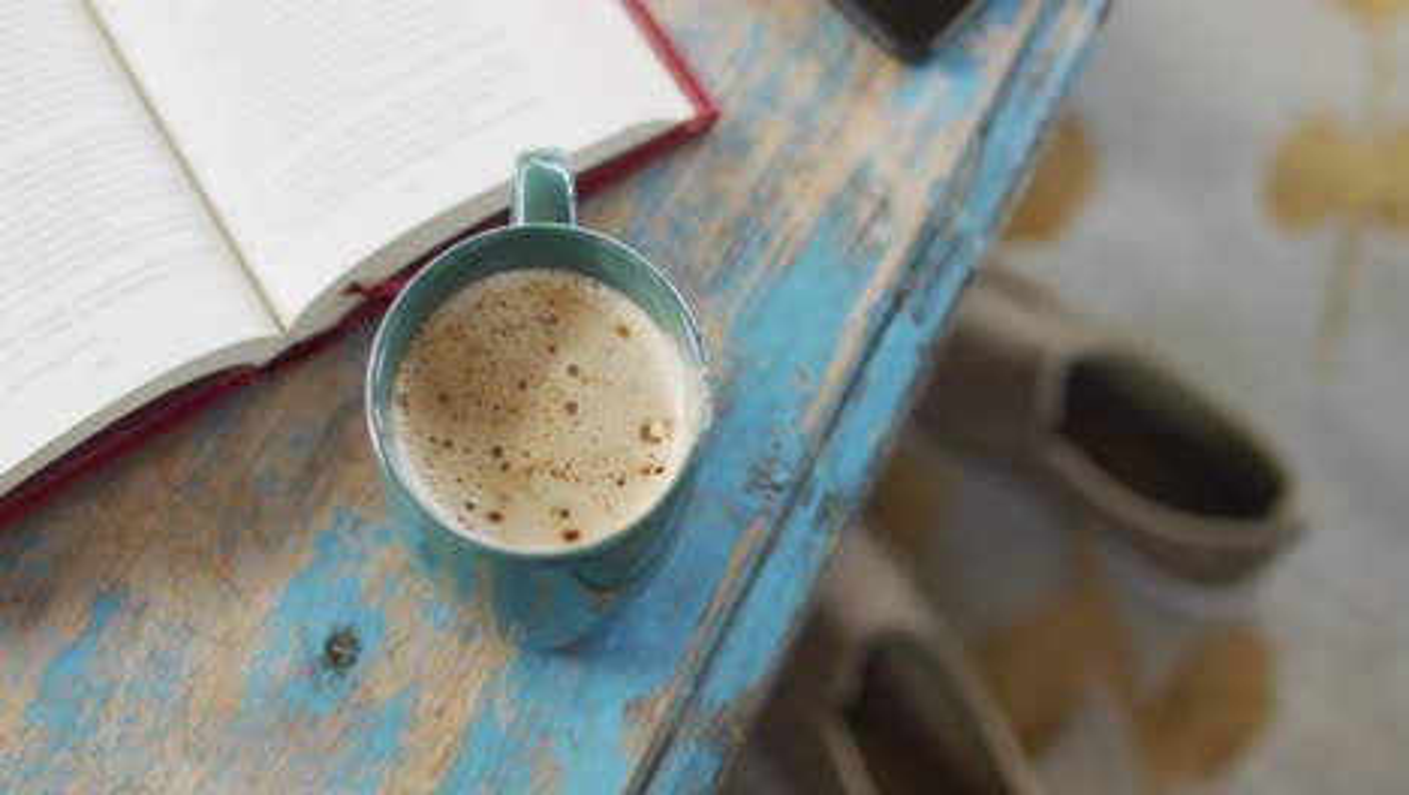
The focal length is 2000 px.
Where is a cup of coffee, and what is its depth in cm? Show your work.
Position in the image: (537, 417)
Opposite edges: (537, 152), (537, 645)
Size in pixels = 645 − 152 = 493 px
Physical size ≈ 13.2 cm
Distance = focal length × physical size ÷ size in pixels = 2000 × 13.2 ÷ 493 = 53.5 cm
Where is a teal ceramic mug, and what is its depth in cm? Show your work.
Position in the image: (483, 561)
Opposite edges: (531, 152), (537, 645)
Size in pixels = √((537 − 531)² + (645 − 152)²) = 493 px
Physical size ≈ 13.1 cm
Distance = focal length × physical size ÷ size in pixels = 2000 × 13.1 ÷ 493 = 53.1 cm
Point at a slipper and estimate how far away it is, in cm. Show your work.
Position in the image: (1109, 435)
Opposite edges: (952, 332), (1287, 546)
Size in pixels = √((1287 − 952)² + (546 − 332)²) = 398 px
Physical size ≈ 18.2 cm
Distance = focal length × physical size ÷ size in pixels = 2000 × 18.2 ÷ 398 = 91.5 cm
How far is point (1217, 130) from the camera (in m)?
1.106
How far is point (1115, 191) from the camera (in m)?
1.094
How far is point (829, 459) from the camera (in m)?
0.616
